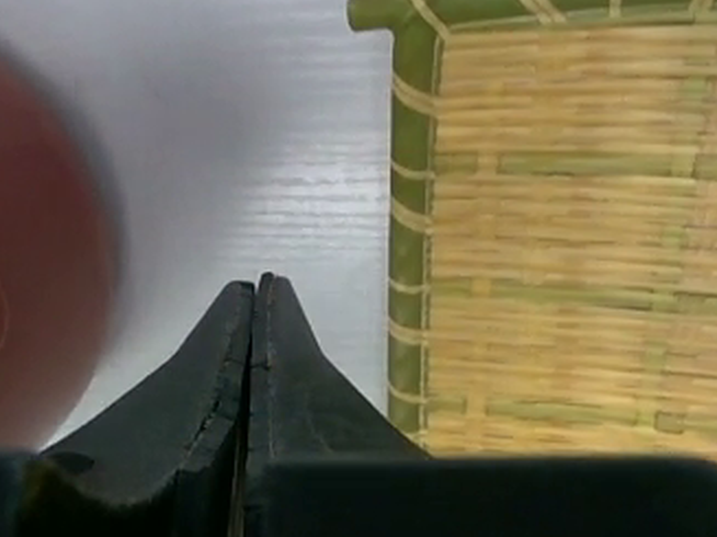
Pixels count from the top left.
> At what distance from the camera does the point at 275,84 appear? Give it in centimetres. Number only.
21.0
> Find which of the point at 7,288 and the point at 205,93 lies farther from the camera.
point at 205,93
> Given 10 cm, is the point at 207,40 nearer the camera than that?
no
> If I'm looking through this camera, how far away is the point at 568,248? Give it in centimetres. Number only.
20.6
